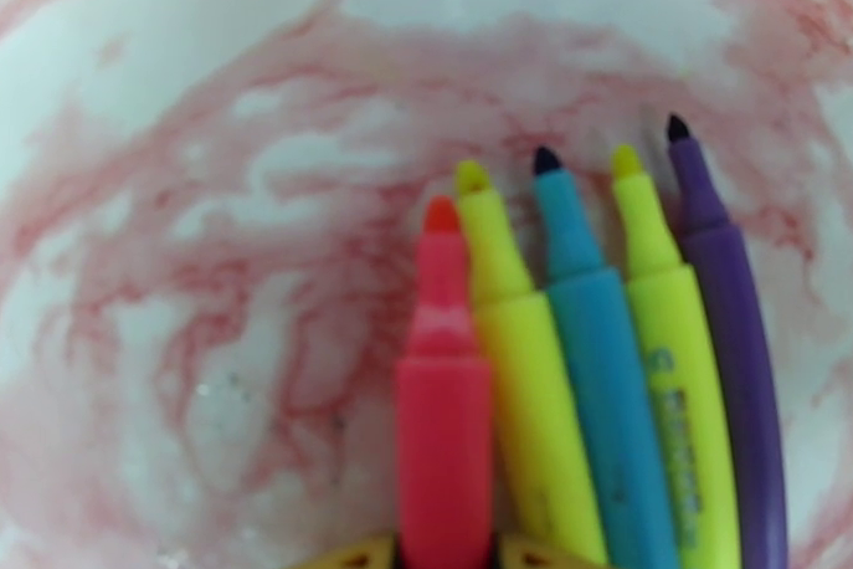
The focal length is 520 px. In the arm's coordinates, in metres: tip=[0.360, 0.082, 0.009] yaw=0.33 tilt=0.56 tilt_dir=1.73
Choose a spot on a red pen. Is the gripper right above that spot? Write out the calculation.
Red pen: at (442, 373)
Spot straight below the gripper: (464, 561)
Gap right in the picture ~ -0.005 m
Gap up in the picture ~ 0.038 m
Picture right, in the arm's axes = (cos(yaw), sin(yaw)) = (cos(0.33), sin(0.33)) = (0.946, 0.324)
Picture up, in the arm's axes = (-sin(yaw), cos(yaw)) = (-0.324, 0.946)
Move = gap right * picture right + gap up * picture up = -0.005 * (0.946, 0.324) + 0.038 * (-0.324, 0.946) = (-0.017, 0.034) m
New position = tip + move = (0.360, 0.082) + (-0.017, 0.034) = (0.343, 0.116) m
Length of the move = sqrt((-0.017)**2 + 0.034**2) = 0.038 m
Lined up (within 0.02 m)? 0.038 >= 0.02, so no
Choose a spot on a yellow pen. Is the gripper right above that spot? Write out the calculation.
Yellow pen: at (663, 291)
Spot straight below the gripper: (464, 561)
Gap right in the picture ~ 0.036 m
Gap up in the picture ~ 0.051 m
Picture right, in the arm's axes = (cos(yaw), sin(yaw)) = (cos(0.33), sin(0.33)) = (0.946, 0.324)
Picture up, in the arm's axes = (-sin(yaw), cos(yaw)) = (-0.324, 0.946)
Move = gap right * picture right + gap up * picture up = 0.036 * (0.946, 0.324) + 0.051 * (-0.324, 0.946) = (0.018, 0.060) m
New position = tip + move = (0.360, 0.082) + (0.018, 0.060) = (0.378, 0.142) m
Length of the move = sqrt(0.018**2 + 0.060**2) = 0.063 m
Lined up (within 0.02 m)? 0.063 >= 0.02, so no
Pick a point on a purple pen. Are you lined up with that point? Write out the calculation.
Purple pen: at (712, 239)
Spot straight below the gripper: (464, 561)
Gap right in the picture ~ 0.049 m
Gap up in the picture ~ 0.062 m
Picture right, in the arm's axes = (cos(yaw), sin(yaw)) = (cos(0.33), sin(0.33)) = (0.946, 0.324)
Picture up, in the arm's axes = (-sin(yaw), cos(yaw)) = (-0.324, 0.946)
Move = gap right * picture right + gap up * picture up = 0.049 * (0.946, 0.324) + 0.062 * (-0.324, 0.946) = (0.026, 0.075) m
New position = tip + move = (0.360, 0.082) + (0.026, 0.075) = (0.386, 0.157) m
Length of the move = sqrt(0.026**2 + 0.075**2) = 0.079 m
Lined up (within 0.02 m)? 0.079 >= 0.02, so no
